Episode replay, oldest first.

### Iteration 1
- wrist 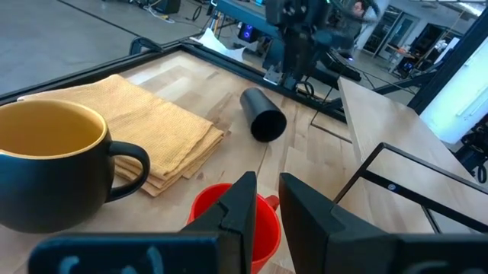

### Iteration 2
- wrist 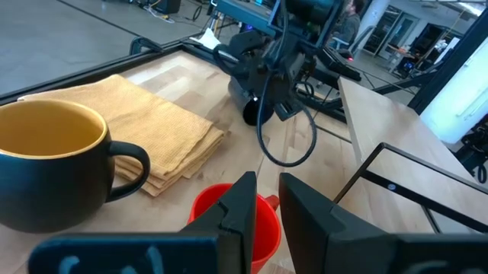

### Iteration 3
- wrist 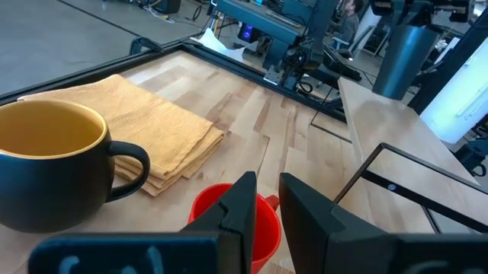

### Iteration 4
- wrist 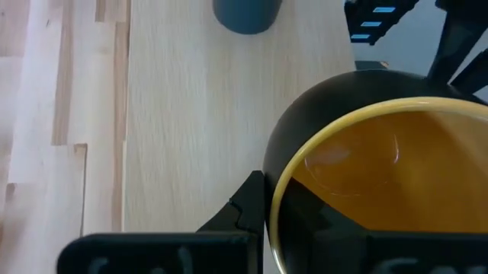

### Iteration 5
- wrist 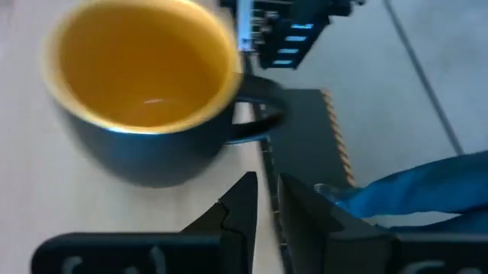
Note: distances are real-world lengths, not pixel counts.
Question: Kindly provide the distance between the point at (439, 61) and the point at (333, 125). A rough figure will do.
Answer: 1.39 metres

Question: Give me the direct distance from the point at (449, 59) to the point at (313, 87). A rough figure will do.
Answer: 1.46 metres

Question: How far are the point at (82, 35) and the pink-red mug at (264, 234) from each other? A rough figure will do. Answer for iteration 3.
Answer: 2.85 metres

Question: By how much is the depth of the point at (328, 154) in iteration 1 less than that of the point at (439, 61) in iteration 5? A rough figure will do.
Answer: 1.54 metres

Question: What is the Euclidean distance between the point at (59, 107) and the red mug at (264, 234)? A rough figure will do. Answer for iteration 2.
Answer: 0.23 metres

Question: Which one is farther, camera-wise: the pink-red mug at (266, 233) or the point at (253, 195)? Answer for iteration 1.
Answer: The pink-red mug at (266, 233)

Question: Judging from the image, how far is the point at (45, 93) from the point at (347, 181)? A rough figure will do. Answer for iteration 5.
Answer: 1.44 metres

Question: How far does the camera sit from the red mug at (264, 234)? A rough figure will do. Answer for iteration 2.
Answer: 0.23 metres

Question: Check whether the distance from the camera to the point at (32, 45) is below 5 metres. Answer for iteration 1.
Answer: Yes

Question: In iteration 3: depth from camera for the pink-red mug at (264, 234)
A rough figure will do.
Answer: 0.23 metres

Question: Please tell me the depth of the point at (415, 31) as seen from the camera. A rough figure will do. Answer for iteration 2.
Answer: 3.45 metres

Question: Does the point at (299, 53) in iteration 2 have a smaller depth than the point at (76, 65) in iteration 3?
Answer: Yes

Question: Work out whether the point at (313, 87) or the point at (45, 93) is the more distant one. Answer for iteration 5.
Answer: The point at (313, 87)

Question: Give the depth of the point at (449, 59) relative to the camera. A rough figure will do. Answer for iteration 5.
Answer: 2.13 metres

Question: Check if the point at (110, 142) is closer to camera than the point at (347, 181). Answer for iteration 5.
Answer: Yes

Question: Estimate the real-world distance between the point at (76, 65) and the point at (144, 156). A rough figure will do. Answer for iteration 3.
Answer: 2.15 metres

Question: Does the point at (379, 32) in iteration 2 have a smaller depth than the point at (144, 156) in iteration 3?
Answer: No

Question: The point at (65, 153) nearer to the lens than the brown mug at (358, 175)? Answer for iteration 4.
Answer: No

